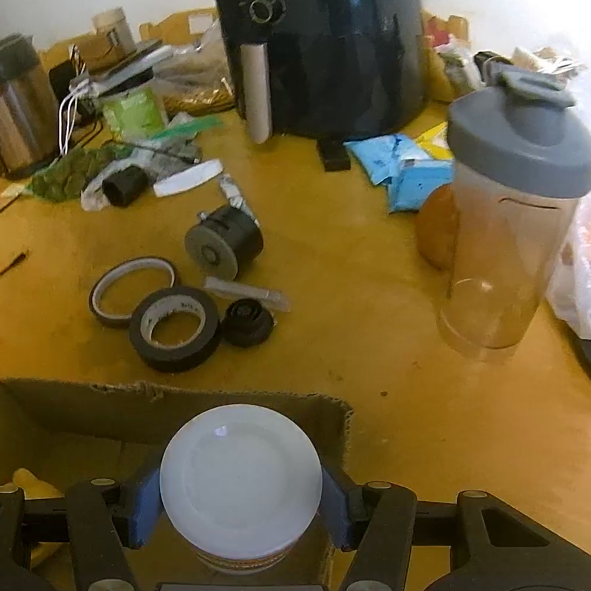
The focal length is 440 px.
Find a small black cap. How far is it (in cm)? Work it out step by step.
Pixel: (247, 322)
Edges: (240, 347), (256, 300)
Apparent size = sqrt((256 - 240)^2 + (347 - 300)^2) = 50 px
Actual size: about 3.8 cm
Depth = focal length * actual size / apparent size = 440 * 3.8 / 50 = 33.4 cm
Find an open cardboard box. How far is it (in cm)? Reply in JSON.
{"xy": [60, 404], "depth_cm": 27.9}
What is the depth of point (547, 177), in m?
0.16
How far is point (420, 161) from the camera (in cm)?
39.3
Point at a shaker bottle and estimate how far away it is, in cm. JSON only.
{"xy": [512, 216], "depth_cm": 19.2}
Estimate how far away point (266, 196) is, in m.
0.46
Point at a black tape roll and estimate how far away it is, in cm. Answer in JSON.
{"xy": [174, 328], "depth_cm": 36.9}
